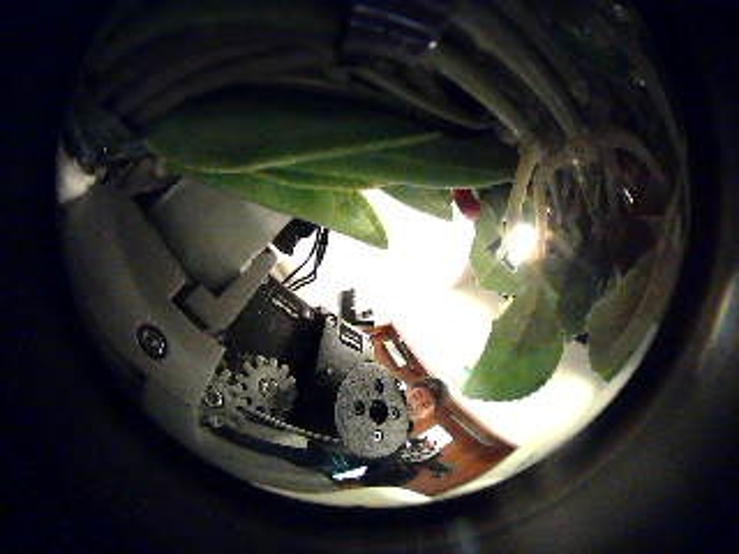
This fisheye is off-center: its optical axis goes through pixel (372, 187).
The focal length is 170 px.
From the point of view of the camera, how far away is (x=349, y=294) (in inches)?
37.42
